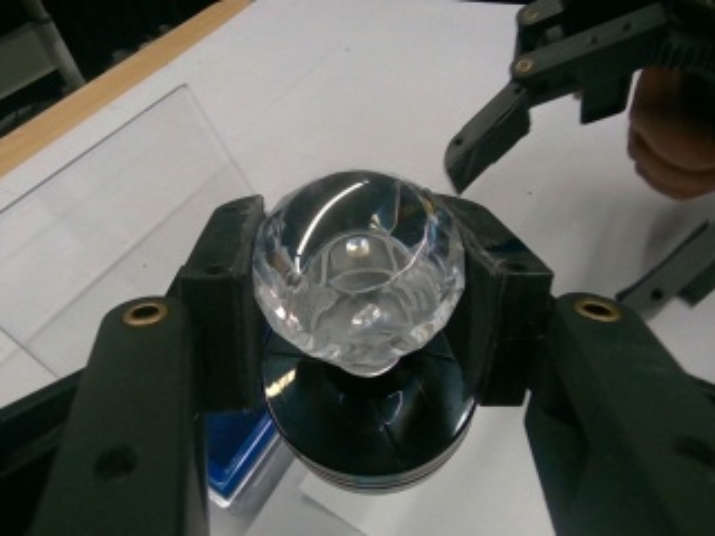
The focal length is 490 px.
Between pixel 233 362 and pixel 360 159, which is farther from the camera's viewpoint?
pixel 360 159

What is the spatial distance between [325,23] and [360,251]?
0.470 m

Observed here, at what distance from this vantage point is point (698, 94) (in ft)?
0.654

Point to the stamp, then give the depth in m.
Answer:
(358, 273), 0.084 m

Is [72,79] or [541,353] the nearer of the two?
[541,353]

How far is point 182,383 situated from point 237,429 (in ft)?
0.479

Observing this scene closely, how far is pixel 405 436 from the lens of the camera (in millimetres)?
94

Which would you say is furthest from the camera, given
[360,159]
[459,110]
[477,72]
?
[477,72]

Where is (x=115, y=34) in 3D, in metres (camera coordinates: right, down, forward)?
(-1.002, -0.965, 1.912)

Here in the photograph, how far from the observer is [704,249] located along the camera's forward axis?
14.3 cm

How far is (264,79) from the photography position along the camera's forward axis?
1.381 feet

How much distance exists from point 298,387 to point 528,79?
0.142 meters

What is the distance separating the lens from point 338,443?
9.4cm

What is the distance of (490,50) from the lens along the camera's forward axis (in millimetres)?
421

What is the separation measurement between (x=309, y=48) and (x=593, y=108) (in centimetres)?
32.6

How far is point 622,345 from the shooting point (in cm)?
7.0

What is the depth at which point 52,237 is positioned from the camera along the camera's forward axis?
198 millimetres

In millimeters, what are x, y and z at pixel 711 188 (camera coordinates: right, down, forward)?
(149, -34, 216)
